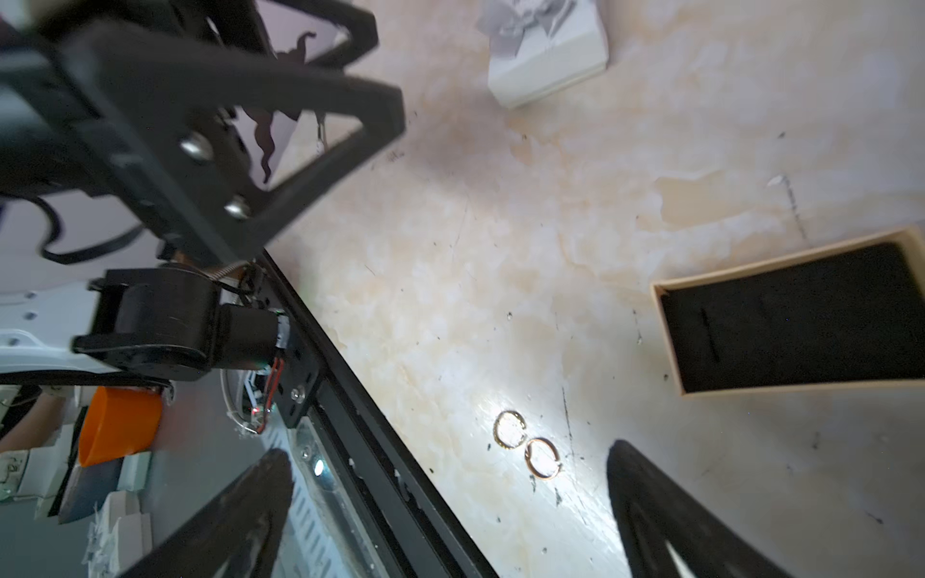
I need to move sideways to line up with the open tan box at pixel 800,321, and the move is 5.3 inches to the right.
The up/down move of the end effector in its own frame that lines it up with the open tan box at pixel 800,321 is 0.7 inches up.
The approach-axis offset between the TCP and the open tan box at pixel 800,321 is 1.7 inches.
